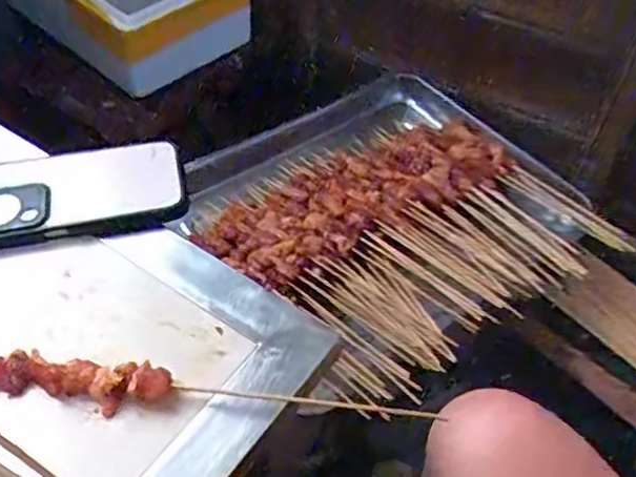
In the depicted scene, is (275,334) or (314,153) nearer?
(275,334)

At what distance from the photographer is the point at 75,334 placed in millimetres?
384

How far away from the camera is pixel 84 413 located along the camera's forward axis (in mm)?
353

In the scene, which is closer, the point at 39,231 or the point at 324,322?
the point at 39,231

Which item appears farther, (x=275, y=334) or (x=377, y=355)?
(x=377, y=355)

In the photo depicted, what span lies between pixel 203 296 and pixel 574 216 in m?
0.482

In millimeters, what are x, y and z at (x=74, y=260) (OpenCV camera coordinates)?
(-169, 15, 425)

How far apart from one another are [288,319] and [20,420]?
0.550 feet

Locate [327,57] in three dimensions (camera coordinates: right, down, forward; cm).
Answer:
(1.2, -24.1, 83.6)

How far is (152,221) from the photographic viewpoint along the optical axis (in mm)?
453

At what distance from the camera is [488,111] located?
0.980 meters

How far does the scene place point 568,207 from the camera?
73.1 centimetres

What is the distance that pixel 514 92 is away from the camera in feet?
2.887

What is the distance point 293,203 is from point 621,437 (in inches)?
16.02

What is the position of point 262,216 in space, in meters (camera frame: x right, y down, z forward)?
(-0.061, -0.023, 0.680)

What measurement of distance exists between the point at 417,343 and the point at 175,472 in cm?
29.8

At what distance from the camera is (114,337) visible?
0.382 m

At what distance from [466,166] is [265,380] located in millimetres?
466

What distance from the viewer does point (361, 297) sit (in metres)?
0.617

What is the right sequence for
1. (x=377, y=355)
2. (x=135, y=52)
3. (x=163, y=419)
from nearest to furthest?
1. (x=163, y=419)
2. (x=377, y=355)
3. (x=135, y=52)

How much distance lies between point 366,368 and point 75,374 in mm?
275

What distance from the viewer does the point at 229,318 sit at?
15.72 inches

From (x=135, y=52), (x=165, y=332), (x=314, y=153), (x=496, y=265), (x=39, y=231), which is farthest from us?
(x=135, y=52)
